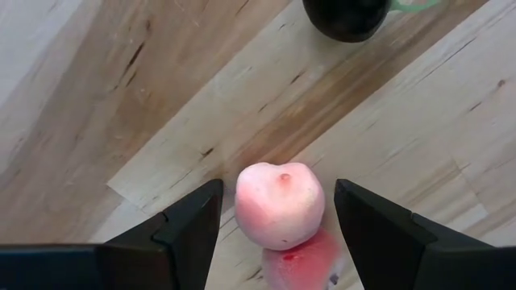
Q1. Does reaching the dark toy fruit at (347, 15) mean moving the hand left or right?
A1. right

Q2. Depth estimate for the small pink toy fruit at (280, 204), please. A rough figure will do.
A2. about 8 centimetres

